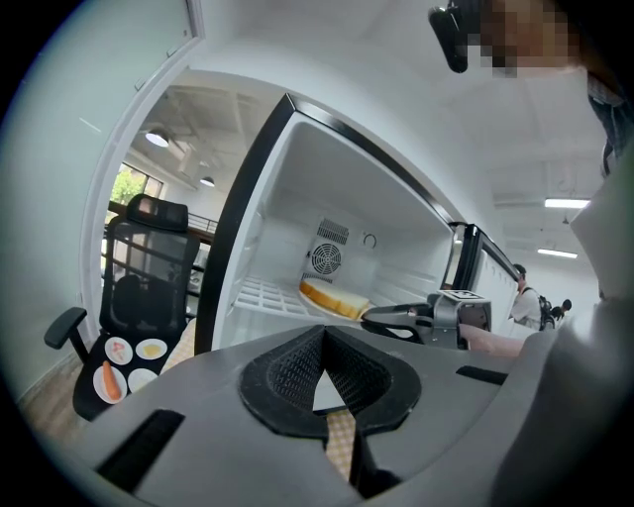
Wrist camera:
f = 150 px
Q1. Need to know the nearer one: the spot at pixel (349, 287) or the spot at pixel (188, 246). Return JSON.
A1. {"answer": "spot at pixel (349, 287)"}

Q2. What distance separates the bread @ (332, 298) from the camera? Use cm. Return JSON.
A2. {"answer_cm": 24.6}

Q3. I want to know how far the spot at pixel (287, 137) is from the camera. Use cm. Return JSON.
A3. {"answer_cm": 13.5}

